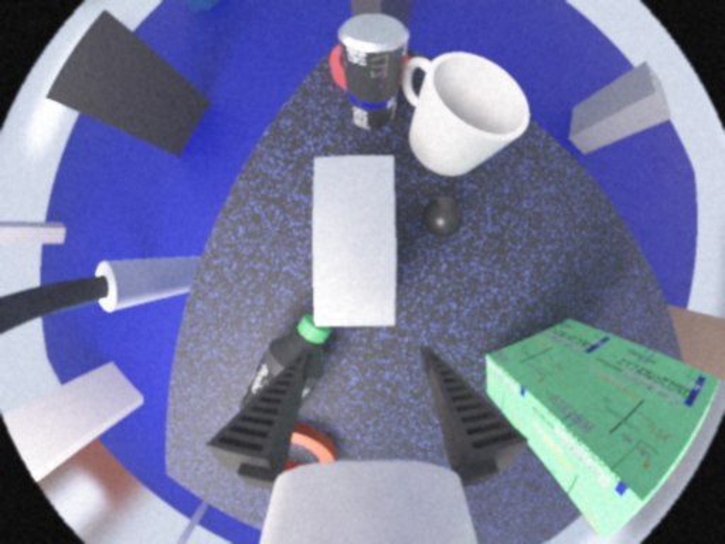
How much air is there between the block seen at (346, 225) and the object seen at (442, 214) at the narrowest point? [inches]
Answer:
about 1.4 inches
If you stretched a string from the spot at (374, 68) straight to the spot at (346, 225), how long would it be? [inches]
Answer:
about 5.1 inches
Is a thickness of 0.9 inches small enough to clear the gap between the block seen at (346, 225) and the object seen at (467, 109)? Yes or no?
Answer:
yes
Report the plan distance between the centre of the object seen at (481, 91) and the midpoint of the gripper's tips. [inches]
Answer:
about 8.5 inches
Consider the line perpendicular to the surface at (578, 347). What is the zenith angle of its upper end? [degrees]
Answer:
about 90 deg
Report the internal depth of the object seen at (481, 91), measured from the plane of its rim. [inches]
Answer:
about 4.0 inches
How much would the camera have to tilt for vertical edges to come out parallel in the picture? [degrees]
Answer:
about 85 deg
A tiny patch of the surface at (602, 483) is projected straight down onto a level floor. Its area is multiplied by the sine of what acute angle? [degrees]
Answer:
about 0 deg
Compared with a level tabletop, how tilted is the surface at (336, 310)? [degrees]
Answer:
about 0 deg
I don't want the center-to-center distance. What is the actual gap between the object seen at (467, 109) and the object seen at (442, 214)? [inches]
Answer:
about 1.3 inches
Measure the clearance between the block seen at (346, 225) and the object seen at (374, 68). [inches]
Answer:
about 2.6 inches
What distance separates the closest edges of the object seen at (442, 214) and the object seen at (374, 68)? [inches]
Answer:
about 4.1 inches
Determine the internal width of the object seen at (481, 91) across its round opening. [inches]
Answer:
about 3.3 inches
